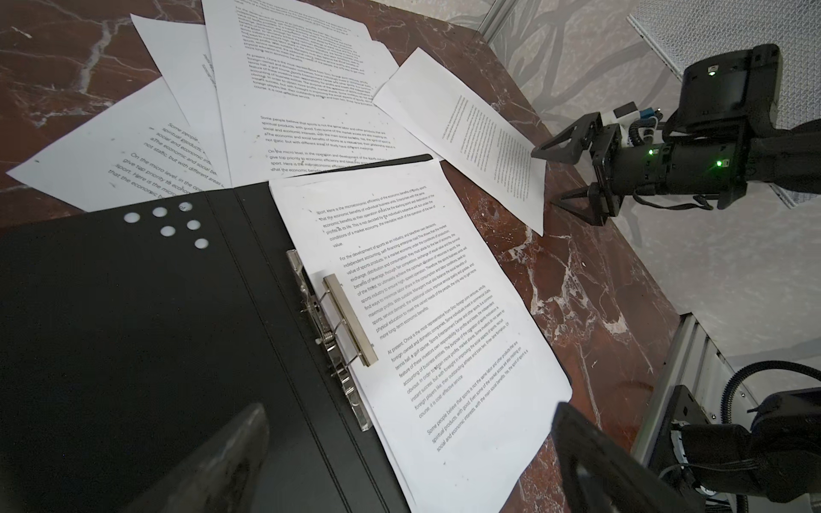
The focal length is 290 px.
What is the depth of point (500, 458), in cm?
24.4
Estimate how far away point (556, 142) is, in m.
0.402
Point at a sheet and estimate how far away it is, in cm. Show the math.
Location: (426, 98)
Opposite edges: (394, 73), (543, 192)
Apparent span = √((543 − 394)² + (192 − 73)²) = 191 px
Actual span ≈ 29.5 cm
Depth = focal length × actual span / apparent span = 290 × 29.5 / 191 = 44.8 cm
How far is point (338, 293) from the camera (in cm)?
21.2
